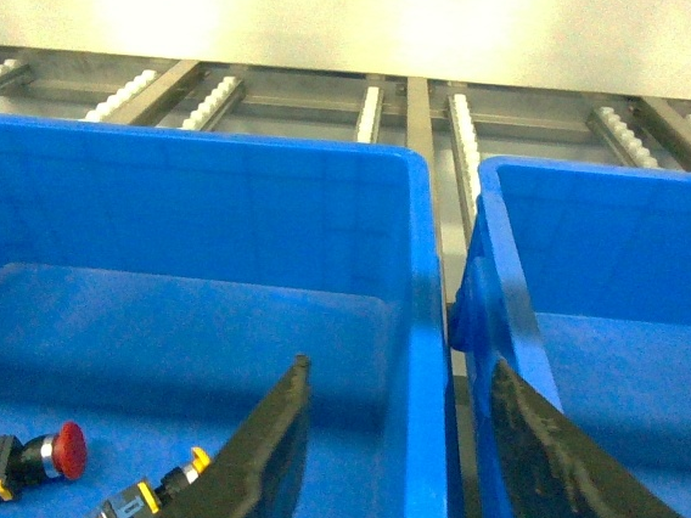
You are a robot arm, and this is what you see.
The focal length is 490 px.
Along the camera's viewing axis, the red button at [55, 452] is 32 cm out.
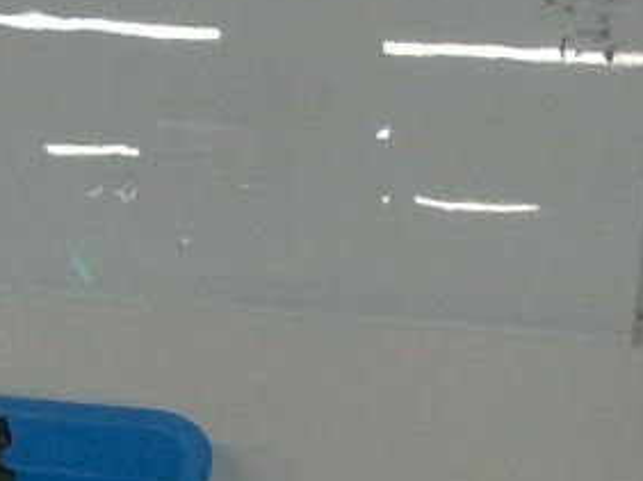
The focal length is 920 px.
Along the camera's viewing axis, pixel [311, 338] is 59 cm out.
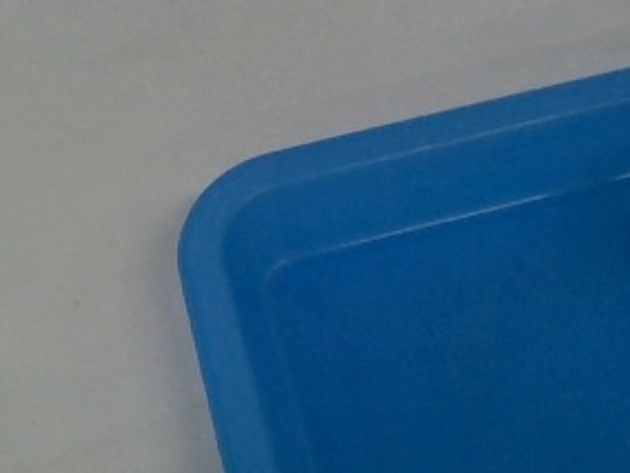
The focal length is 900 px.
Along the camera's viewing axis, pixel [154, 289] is 30 cm out.
